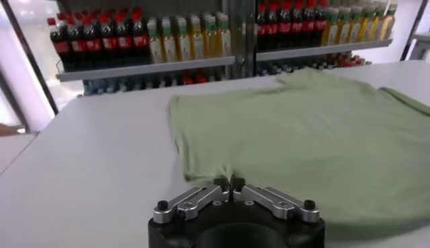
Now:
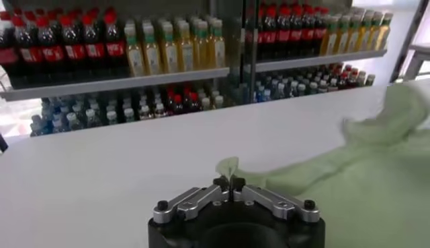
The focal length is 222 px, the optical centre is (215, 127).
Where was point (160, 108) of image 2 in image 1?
hidden
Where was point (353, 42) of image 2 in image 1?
[355, 33]
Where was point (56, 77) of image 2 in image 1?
[95, 63]
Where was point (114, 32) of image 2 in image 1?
[139, 26]
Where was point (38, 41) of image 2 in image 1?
[83, 35]
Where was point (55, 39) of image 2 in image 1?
[95, 33]
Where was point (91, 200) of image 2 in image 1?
[116, 126]
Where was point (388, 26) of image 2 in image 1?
[392, 16]
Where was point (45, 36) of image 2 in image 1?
[88, 31]
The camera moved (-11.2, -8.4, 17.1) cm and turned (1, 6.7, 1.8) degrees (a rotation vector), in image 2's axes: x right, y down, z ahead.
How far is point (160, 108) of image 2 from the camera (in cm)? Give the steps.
Same point in image 1: hidden, so can't triangulate
Depth: about 102.6 cm
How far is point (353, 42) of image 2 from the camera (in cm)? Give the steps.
Same point in image 1: (355, 33)
Lens distortion: small
Without the rotation = (355, 33) rotated by (-1, -6.7, -1.8) degrees = (318, 40)
Shift in x = 318 - 353 = -35 px
Pixels from centre = 318 - 215 = 103 px
Depth = (focal length * move right - pixels from centre * move ahead) / shift = (222 * (-11.2) - 103 * 17.1) / (-35) = (-2486.4 - 1761.3) / (-35) = -4247.7 / (-35) = 121.4 cm
